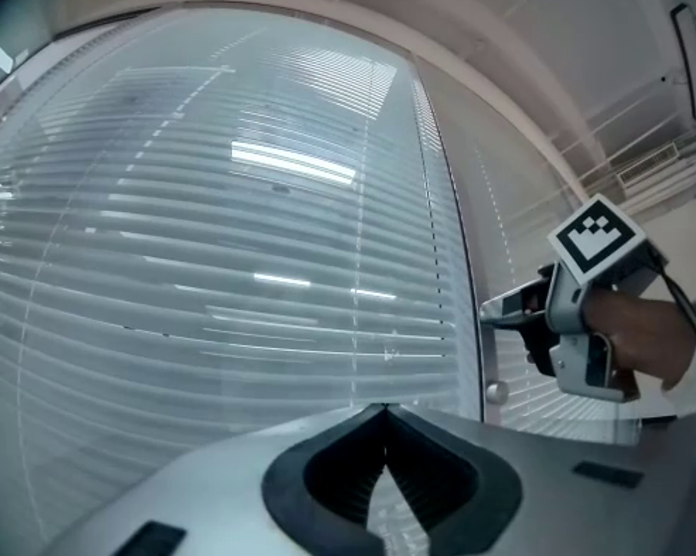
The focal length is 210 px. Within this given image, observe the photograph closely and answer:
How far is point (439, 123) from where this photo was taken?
0.43 meters

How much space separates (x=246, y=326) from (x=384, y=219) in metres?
0.21

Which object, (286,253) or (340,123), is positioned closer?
(286,253)

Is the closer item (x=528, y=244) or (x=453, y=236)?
(x=453, y=236)

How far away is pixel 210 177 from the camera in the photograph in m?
0.22

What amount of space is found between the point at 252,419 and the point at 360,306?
0.15 metres

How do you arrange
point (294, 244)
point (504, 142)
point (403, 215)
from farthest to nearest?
point (504, 142)
point (403, 215)
point (294, 244)

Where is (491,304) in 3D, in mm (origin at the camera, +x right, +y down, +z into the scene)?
(168, 30, 215)

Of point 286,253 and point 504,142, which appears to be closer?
point 286,253

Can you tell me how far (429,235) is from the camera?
0.30 meters

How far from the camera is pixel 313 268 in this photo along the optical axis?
22.6 cm

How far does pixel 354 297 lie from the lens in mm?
229

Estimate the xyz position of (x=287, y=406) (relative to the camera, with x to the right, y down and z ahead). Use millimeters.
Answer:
(-57, 115, 173)

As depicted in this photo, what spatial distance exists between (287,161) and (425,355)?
0.974 ft

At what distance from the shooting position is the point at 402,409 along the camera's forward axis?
0.09m

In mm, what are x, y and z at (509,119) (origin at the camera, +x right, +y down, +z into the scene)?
(932, -999, 917)

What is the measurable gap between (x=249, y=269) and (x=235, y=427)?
0.476ft

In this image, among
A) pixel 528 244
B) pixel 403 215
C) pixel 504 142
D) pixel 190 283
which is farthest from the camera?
pixel 504 142

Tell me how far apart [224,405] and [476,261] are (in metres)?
0.35

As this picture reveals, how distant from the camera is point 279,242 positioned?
223 mm

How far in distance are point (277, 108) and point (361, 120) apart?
14.3cm

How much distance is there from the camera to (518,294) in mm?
180

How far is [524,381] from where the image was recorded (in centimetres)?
27.6
